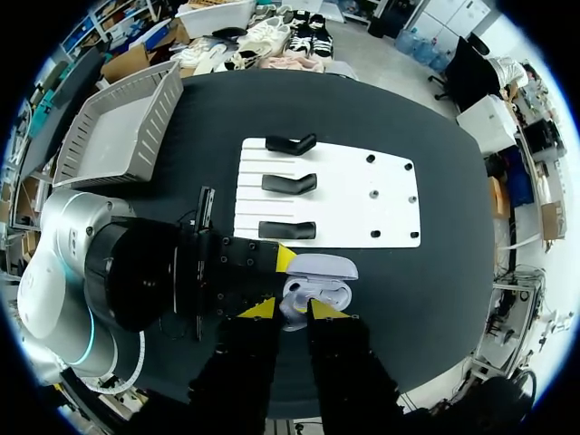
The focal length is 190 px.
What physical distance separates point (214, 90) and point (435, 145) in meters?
0.484

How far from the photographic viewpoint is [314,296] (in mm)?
129

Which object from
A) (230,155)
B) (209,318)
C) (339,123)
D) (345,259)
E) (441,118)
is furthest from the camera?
(441,118)

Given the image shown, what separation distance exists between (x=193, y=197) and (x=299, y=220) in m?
0.162

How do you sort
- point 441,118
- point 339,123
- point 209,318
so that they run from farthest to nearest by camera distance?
point 441,118, point 339,123, point 209,318

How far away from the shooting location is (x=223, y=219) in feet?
0.845

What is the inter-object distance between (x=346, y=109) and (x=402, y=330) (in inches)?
16.56

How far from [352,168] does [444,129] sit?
13.70 inches

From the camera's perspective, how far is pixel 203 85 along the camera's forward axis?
0.277 meters

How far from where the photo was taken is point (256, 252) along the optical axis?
0.136 metres

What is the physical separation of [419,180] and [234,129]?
34.3cm

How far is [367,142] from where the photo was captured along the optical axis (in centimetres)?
29.3

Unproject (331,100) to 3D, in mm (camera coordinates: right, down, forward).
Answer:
(70, -240, 297)

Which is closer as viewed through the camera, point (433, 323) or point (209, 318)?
point (209, 318)

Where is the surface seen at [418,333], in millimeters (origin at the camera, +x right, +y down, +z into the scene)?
(242, 206, 273)

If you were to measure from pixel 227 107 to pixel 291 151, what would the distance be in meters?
0.158

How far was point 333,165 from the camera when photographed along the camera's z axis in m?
0.272

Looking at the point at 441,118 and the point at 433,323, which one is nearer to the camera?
the point at 433,323

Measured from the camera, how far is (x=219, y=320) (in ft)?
0.801

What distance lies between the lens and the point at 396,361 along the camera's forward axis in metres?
0.264

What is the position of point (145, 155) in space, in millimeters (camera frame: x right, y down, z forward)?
(-232, -113, 217)

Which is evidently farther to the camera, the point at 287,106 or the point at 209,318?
the point at 287,106

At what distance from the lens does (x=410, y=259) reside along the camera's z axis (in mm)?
282
